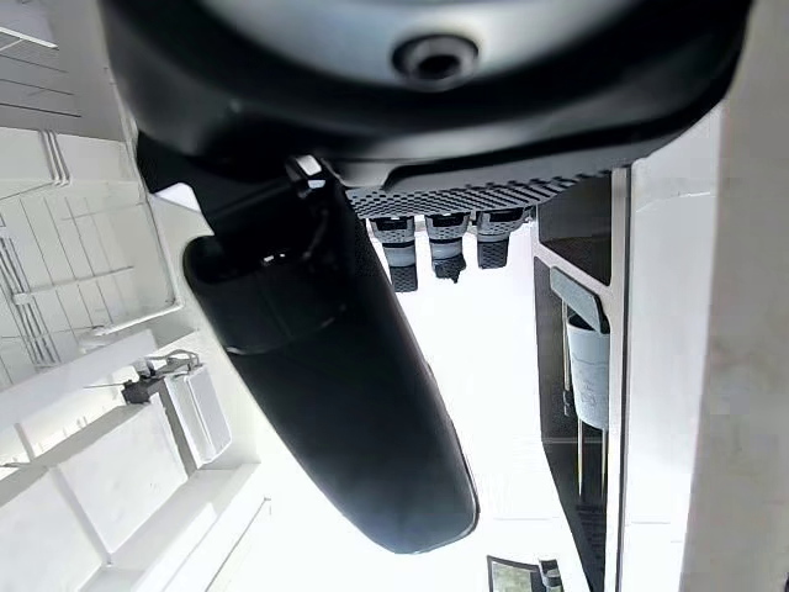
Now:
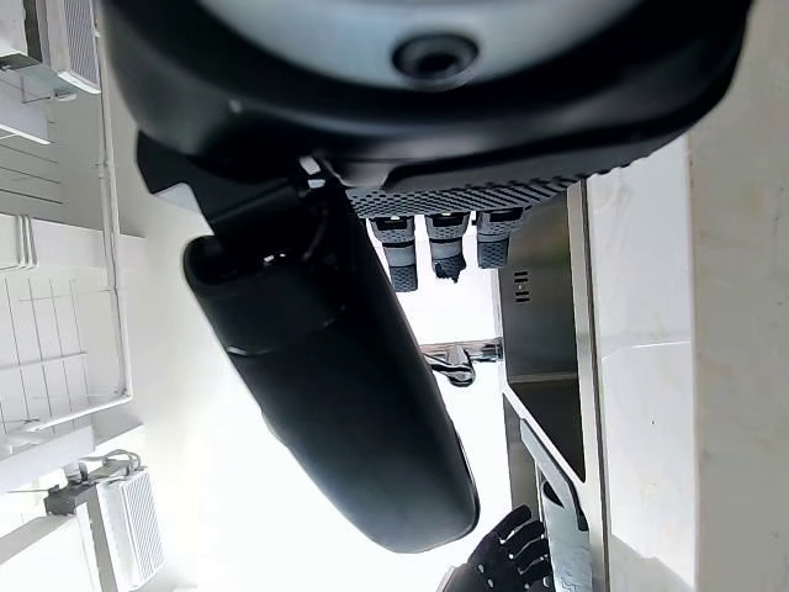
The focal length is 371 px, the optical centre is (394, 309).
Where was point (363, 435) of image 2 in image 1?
on the gripper
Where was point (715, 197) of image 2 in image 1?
out of view
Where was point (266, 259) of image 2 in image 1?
on the gripper
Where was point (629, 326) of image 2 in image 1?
hidden
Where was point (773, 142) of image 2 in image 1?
out of view
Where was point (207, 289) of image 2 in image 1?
on the gripper
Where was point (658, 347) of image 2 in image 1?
hidden
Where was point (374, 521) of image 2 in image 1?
on the gripper
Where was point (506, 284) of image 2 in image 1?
hidden
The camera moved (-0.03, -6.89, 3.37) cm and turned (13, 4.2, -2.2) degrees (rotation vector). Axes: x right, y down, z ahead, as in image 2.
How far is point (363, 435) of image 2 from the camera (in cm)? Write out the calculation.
Match in image 1: it moves with the camera, so can't triangulate
Depth by eye ~ 6.8 cm
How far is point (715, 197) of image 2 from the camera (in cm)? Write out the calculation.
Match in image 1: out of view, so can't triangulate
Depth by eye ~ 13.5 cm
